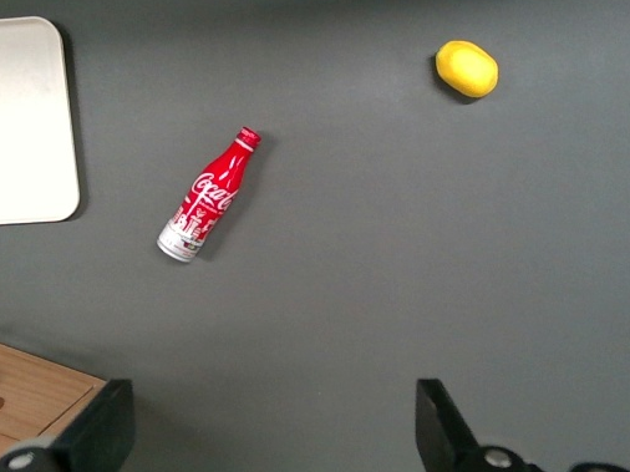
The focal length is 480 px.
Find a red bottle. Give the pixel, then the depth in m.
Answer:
[209, 196], 0.592 m

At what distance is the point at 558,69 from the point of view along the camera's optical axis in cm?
62.0

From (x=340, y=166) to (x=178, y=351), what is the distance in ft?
1.138

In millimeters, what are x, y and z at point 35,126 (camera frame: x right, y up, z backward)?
(-378, 148, -629)

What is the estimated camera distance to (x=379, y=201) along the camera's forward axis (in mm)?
645

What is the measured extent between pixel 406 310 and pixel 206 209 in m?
0.304

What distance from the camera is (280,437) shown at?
0.698 m

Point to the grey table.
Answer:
(394,274)

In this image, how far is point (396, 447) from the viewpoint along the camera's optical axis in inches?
27.54

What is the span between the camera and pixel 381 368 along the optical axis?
0.681 m

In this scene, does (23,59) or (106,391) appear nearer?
(106,391)

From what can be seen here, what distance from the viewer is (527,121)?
24.78 inches

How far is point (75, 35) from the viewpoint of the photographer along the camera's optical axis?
612 millimetres

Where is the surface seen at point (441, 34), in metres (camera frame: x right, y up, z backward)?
(0.162, 0.260, -0.613)

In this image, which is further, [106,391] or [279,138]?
[279,138]

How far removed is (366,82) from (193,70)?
0.746 ft

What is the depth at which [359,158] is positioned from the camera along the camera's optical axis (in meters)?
0.636

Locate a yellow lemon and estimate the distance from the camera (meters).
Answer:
(467, 69), 0.580 meters

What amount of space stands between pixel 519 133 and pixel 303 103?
0.940 feet
